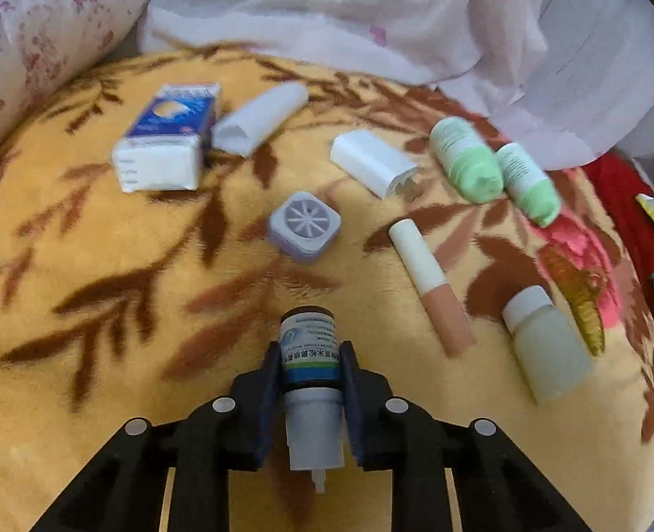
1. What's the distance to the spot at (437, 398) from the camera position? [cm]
12.6 centimeters.
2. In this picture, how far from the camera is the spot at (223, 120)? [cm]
16.7 centimeters.
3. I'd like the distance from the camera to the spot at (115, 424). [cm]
7.7 centimeters.
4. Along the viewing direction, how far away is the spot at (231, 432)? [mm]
66 millimeters.
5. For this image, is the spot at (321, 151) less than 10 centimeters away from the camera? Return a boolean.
False
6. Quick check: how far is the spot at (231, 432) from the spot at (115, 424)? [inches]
2.3 inches.
